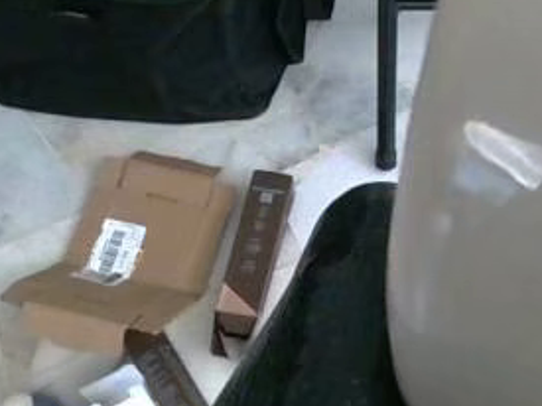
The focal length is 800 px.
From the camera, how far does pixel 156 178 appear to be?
0.902 metres

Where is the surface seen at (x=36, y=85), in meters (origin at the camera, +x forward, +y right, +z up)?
(0.932, -0.260, 0.131)

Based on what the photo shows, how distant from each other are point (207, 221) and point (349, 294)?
0.807 metres

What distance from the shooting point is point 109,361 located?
818mm

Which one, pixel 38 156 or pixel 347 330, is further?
pixel 38 156

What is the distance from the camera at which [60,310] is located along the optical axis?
2.507 ft

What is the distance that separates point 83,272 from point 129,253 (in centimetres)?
5.0

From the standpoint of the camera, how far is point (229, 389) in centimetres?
6.4

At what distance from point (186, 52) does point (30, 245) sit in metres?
0.278

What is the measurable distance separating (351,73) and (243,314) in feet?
1.101

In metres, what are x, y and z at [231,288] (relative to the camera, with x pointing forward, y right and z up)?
(0.796, -0.037, -0.085)

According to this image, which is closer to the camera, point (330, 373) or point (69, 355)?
point (330, 373)

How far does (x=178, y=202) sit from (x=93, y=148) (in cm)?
13.7

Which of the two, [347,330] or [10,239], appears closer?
[347,330]

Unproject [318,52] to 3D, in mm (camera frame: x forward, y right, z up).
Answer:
(972, 59, 183)

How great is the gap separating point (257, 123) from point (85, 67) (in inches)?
7.74

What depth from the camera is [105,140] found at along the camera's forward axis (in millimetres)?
952

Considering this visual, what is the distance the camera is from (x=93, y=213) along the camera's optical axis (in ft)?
2.951

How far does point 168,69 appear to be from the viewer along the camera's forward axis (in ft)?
2.776

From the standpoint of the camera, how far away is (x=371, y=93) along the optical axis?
36.71 inches

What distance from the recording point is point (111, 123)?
963 mm
